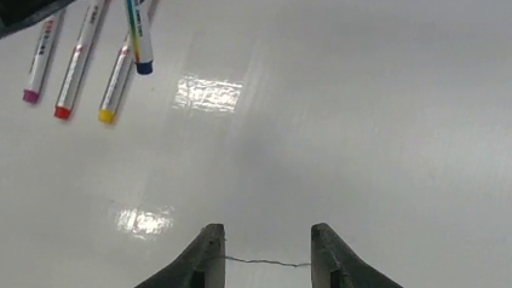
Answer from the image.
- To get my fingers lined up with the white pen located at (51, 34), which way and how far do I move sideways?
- Left 6.7 inches.
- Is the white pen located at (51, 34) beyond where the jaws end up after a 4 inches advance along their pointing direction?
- Yep.
